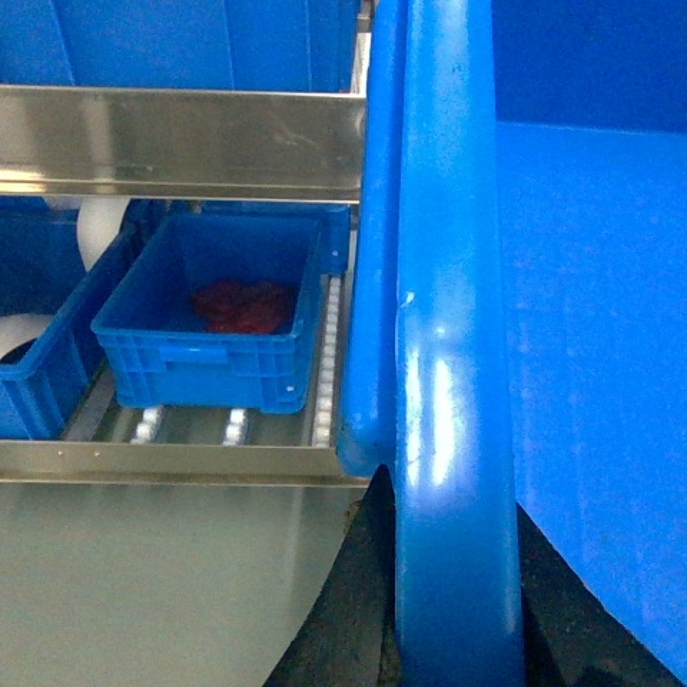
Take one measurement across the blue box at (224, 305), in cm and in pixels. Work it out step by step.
Real span ≈ 33.2 cm
Endpoints: (107, 301), (319, 310)
Span in pixels = sqrt((319 - 107)^2 + (310 - 301)^2) = 212 px
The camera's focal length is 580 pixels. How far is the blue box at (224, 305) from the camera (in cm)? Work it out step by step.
Depth = focal length * real span / span in pixels = 580 * 33.2 / 212 = 90.8 cm
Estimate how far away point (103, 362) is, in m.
0.942
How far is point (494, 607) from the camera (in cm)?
6.7
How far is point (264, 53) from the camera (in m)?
0.443
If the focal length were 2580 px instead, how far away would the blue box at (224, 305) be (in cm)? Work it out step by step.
Depth = focal length * real span / span in pixels = 2580 * 33.2 / 212 = 404.0 cm
